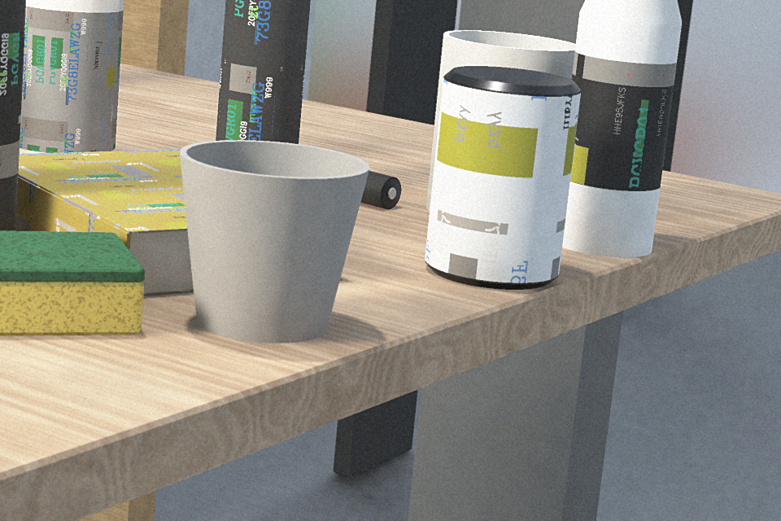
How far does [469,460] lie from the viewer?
2628 millimetres

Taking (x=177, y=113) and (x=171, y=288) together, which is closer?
(x=171, y=288)

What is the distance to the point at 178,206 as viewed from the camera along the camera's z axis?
3.039 feet

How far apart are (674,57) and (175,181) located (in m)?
0.30

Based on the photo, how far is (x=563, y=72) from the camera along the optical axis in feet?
3.59

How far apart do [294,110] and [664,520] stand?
1922mm

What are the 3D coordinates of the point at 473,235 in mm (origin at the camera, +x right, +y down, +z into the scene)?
(44, -13, 947)

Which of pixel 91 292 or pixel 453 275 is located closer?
pixel 91 292

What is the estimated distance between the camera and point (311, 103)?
1.52 meters

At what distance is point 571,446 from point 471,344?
65.29 inches

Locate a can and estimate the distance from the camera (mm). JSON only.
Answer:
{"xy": [502, 177], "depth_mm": 937}

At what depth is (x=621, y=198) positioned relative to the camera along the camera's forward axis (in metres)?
1.05

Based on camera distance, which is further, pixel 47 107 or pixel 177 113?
pixel 177 113

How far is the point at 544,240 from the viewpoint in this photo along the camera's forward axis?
0.95 m

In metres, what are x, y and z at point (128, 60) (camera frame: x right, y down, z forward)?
(-0.353, -0.270, 2.419)

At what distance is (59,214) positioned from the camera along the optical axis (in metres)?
0.92

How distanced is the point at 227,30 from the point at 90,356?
0.40 meters

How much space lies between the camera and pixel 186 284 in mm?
890
